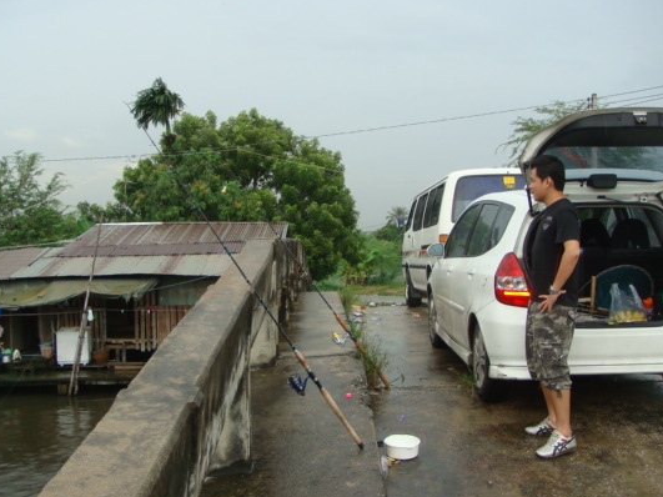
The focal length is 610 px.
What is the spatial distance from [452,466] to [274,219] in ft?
80.3

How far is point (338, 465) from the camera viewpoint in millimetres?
3337

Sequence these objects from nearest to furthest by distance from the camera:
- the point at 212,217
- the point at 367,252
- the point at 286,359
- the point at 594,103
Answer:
the point at 286,359 → the point at 594,103 → the point at 212,217 → the point at 367,252

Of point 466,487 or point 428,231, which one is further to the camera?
point 428,231

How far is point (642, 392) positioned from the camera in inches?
191

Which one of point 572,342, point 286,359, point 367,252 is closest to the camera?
point 572,342

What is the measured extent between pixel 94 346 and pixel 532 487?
21.3 m

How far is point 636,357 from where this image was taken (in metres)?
4.06

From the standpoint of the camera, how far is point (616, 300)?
178 inches

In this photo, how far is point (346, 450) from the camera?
3530 millimetres

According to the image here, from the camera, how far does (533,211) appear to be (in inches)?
163

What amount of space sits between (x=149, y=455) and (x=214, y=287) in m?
2.27

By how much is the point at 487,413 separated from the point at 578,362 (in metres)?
0.76

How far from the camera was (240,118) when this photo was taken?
31.2m

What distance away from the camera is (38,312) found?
21982 millimetres

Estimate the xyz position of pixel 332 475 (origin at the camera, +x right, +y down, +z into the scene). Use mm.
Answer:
(5, 1191, 3216)

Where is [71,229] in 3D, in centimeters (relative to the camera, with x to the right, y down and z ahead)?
(-1309, -97, 2999)

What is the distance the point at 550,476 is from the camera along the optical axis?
3.38m

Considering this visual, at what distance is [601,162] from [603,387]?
1810 millimetres

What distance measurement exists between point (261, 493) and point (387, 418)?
1582 mm

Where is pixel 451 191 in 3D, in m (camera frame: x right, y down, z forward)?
(1.62, -0.77, 8.29)

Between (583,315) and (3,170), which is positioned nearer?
(583,315)
